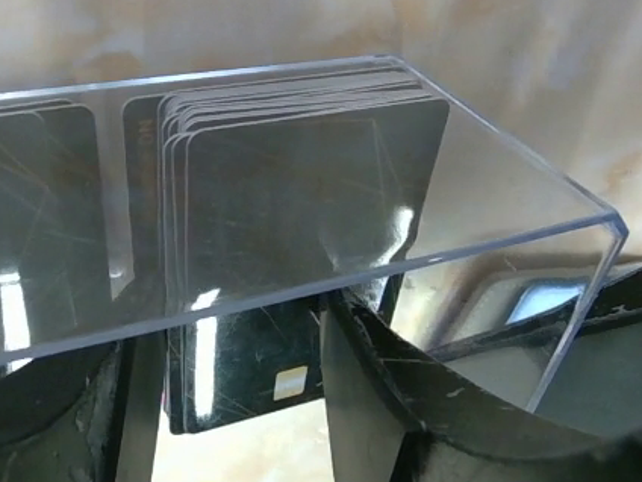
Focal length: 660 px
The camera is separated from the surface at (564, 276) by 8.6 inches.
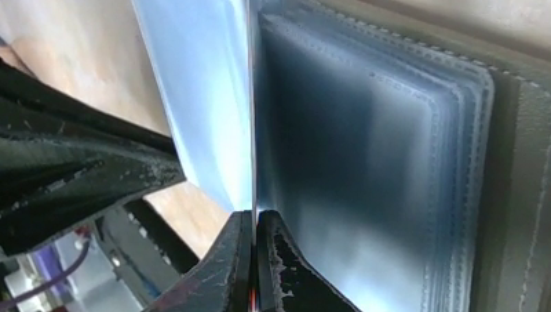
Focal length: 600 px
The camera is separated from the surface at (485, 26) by 3.9 inches.
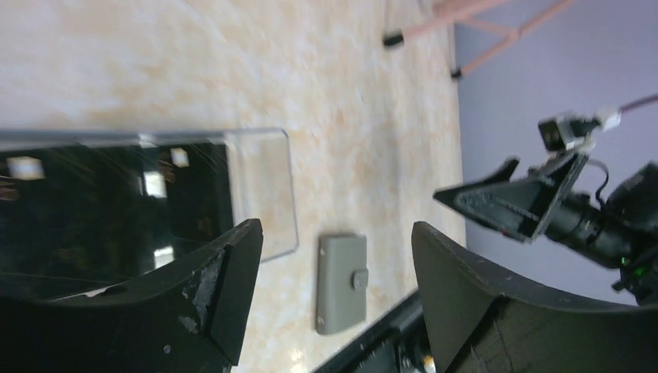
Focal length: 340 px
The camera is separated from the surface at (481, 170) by 30.5 inches.
